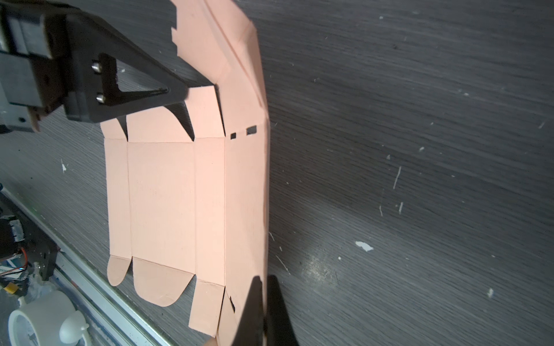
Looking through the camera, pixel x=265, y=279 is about 86mm away.
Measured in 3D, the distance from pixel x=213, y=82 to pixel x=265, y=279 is 173mm.
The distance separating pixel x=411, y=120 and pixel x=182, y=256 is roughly 249mm.
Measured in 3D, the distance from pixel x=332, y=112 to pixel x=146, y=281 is 279mm.
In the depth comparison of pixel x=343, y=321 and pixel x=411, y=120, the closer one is pixel x=411, y=120.
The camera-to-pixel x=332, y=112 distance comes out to 160mm.
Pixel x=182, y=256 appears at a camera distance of 220mm.
